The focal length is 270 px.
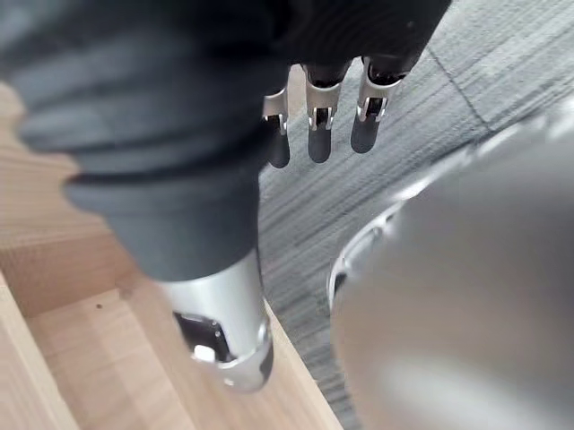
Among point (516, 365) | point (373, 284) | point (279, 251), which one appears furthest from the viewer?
point (279, 251)

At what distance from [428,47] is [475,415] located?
585 mm

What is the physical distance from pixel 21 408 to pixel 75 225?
227 millimetres

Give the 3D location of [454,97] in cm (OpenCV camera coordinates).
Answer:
(32.3, -23.4, 49.8)

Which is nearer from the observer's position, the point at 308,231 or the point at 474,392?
the point at 474,392

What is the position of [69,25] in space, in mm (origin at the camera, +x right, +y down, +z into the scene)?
(-26, -25, 34)

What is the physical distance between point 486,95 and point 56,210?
694 mm

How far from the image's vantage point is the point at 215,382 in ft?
2.23

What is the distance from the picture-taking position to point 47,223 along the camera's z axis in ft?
1.15

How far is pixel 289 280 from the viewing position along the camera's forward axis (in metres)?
0.66

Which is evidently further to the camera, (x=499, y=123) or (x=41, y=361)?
(x=499, y=123)

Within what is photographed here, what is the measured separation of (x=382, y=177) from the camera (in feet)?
1.83

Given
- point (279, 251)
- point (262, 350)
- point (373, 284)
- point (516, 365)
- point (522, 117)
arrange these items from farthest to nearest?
point (279, 251) > point (522, 117) > point (373, 284) > point (516, 365) > point (262, 350)

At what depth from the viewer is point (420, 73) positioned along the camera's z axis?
512mm

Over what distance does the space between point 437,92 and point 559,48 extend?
0.625 feet

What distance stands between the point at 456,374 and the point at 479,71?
0.54 m

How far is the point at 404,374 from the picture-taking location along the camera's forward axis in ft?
0.57

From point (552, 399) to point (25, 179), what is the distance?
44.6 centimetres

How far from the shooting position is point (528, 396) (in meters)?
0.13

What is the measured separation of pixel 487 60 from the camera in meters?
0.47

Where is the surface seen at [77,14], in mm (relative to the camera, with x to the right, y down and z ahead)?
(-29, -31, 39)

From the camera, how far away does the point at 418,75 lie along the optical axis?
513mm
